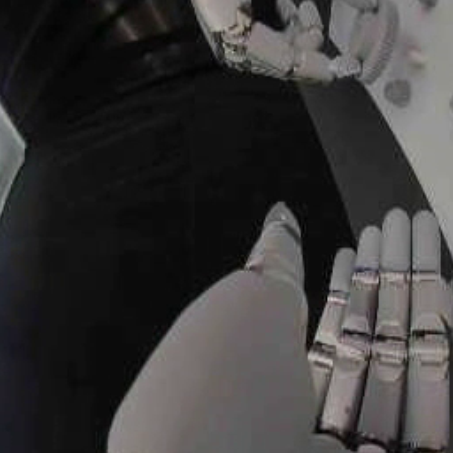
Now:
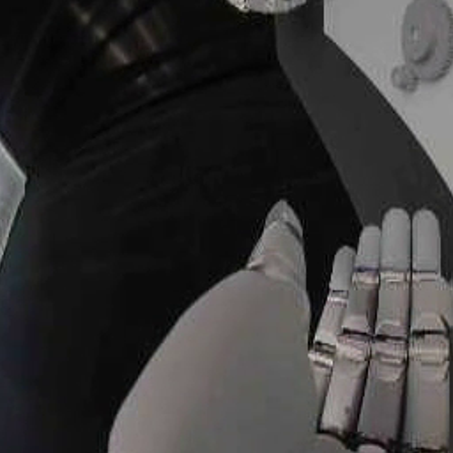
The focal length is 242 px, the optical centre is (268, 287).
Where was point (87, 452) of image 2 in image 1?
[74, 421]
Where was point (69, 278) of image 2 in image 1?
[64, 250]
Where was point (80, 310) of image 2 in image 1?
[73, 282]
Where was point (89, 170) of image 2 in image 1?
[89, 144]
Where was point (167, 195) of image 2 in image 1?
[165, 176]
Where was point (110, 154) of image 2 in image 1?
[111, 130]
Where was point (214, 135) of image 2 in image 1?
[216, 121]
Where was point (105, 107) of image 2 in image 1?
[109, 81]
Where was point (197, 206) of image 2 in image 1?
[194, 189]
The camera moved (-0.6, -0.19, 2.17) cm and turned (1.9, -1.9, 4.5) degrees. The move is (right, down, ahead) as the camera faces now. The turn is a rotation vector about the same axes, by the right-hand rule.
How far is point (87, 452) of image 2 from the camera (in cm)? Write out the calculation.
In image 1: (74, 421)
Lens distortion: too large to triangulate
Estimated depth ~ 52.5 cm
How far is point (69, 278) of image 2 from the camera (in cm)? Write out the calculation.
In image 1: (64, 250)
Lens distortion: too large to triangulate
Estimated depth ~ 83.0 cm
